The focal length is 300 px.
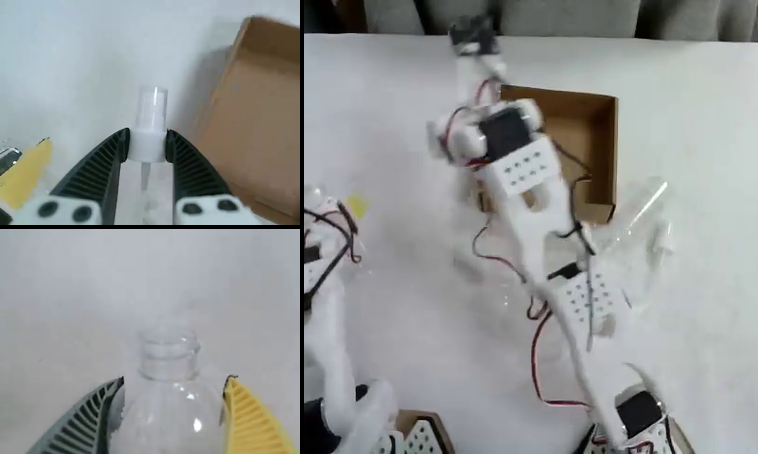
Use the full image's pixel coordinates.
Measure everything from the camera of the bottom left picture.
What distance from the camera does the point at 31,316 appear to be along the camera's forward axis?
200 millimetres

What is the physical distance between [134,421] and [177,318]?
0.310 ft

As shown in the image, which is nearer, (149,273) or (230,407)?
(230,407)

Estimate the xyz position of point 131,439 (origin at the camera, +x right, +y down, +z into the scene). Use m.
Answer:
(-0.008, 0.043, 0.132)

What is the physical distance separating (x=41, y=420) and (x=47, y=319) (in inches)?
2.58

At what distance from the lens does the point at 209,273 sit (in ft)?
0.737

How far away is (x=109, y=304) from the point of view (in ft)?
0.684

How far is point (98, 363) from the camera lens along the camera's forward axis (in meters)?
0.193

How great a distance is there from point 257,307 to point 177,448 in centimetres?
13.6

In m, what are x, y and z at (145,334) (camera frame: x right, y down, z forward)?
(-0.003, -0.005, 0.202)

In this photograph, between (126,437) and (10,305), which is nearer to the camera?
(126,437)

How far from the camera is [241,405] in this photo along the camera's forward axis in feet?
0.432

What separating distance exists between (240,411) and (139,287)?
12.0cm

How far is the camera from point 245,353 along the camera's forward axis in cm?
20.6

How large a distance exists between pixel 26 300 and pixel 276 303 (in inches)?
7.08

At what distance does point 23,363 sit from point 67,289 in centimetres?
5.8

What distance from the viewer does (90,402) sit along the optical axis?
135 millimetres

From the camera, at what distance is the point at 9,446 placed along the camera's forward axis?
173 mm

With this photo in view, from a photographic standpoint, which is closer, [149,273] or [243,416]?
[243,416]

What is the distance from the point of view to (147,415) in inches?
5.27

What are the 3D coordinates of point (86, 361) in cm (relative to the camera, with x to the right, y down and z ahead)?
(-4.1, 1.3, 19.3)
